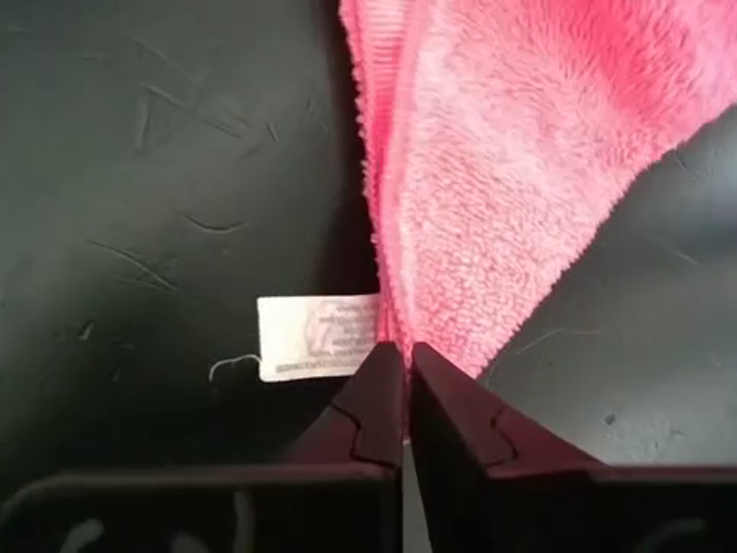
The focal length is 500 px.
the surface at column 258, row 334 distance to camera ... 11.6 cm
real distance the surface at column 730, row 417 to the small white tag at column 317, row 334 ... 17.6 cm
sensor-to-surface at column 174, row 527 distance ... 3.6 cm
